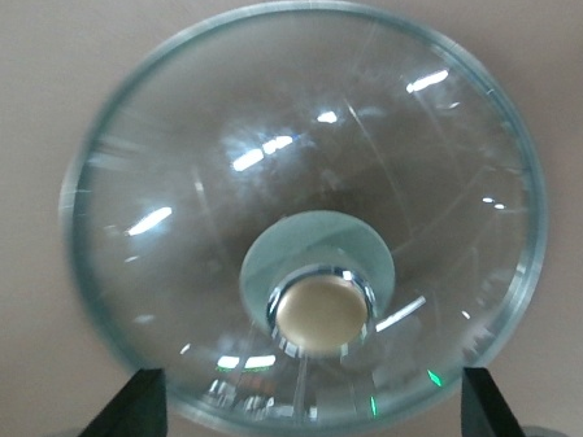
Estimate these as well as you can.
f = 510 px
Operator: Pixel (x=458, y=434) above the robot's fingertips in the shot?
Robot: No.
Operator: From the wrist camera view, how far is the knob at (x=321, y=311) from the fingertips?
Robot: Estimated at 54 mm.
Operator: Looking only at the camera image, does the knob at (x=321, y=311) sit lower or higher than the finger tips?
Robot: The knob at (x=321, y=311) is higher in the camera image.
